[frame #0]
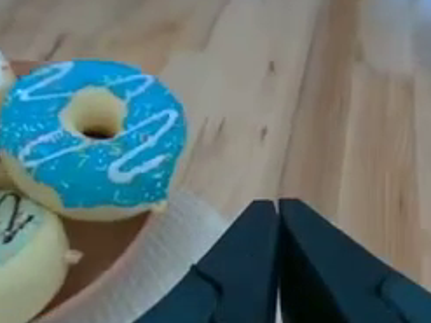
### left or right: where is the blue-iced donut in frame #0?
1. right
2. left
2.

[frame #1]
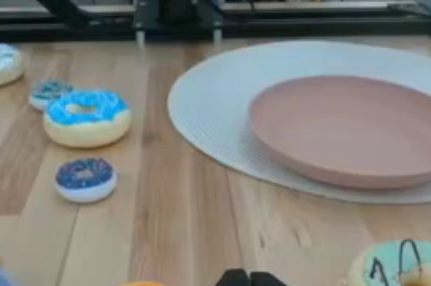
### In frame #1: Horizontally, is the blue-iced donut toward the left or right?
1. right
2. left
2.

